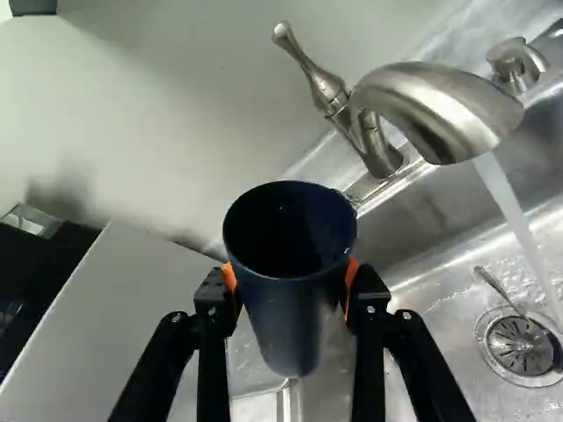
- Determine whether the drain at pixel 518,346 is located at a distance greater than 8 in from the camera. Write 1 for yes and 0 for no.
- 1
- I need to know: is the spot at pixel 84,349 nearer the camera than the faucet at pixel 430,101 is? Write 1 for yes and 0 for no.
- 0
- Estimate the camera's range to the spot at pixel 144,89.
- Depth: 14.0 in.
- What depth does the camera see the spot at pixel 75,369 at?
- 11.8 in from the camera.
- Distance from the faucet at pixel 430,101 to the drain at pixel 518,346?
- That's roughly 16.8 in.
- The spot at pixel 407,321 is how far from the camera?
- It's 4.5 in away.
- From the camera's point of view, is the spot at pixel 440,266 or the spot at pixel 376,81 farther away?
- The spot at pixel 440,266, it's more distant.
